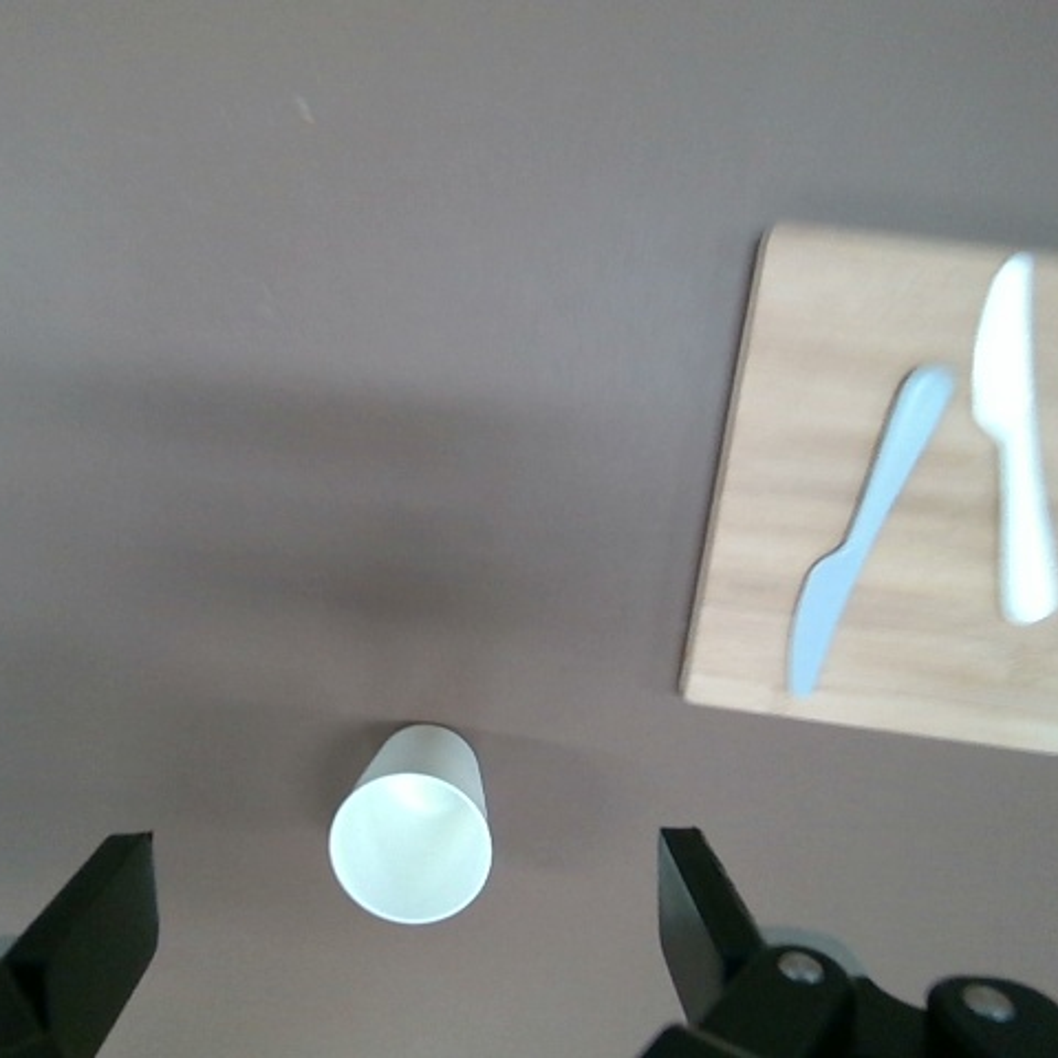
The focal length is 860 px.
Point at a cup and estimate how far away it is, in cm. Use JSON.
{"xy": [411, 838], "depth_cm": 46.2}
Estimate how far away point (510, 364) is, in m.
0.427
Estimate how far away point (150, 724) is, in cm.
47.7
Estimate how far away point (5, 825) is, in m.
0.495
